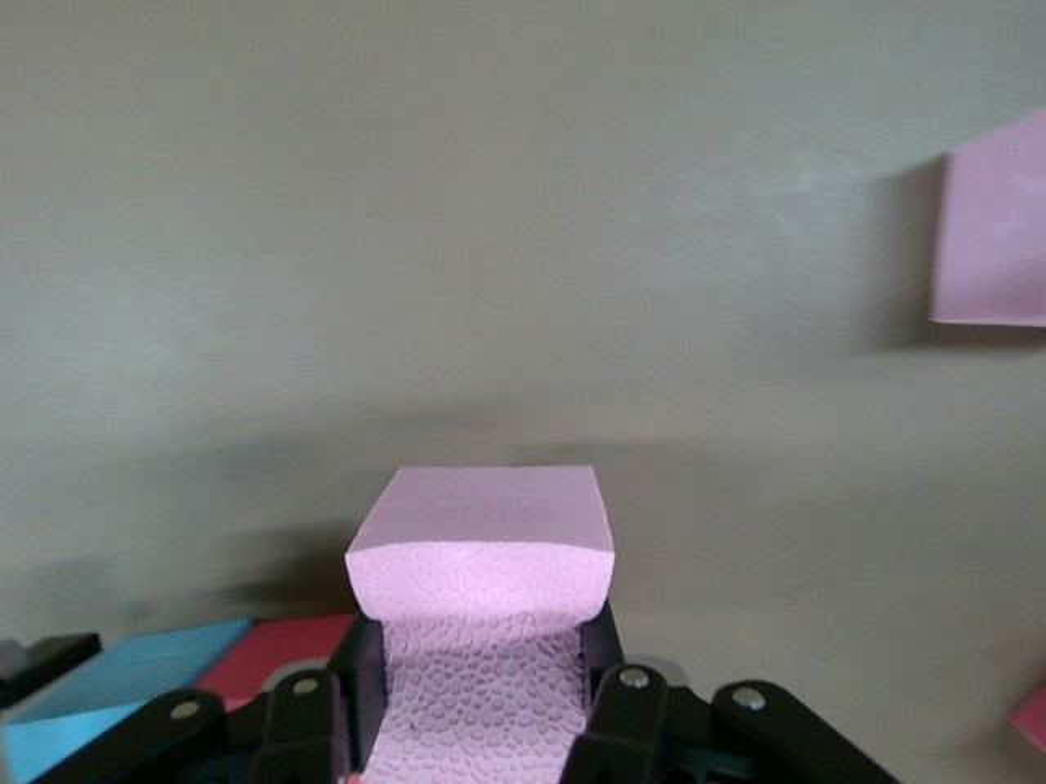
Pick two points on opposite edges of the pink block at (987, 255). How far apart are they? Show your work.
Physical size ≈ 6.3 cm
Opposite edges: (987, 136), (987, 324)
Size in pixels = 324 - 136 = 188 px
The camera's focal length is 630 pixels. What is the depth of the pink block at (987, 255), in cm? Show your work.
Distance from the camera = focal length × physical size / size in pixels = 630 × 6.3 / 188 = 21.1 cm
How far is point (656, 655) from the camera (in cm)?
25.3
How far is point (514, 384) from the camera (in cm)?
24.6
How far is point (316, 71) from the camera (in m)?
0.238
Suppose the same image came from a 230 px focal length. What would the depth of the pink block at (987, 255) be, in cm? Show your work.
Distance from the camera = focal length × physical size / size in pixels = 230 × 6.3 / 188 = 7.7 cm
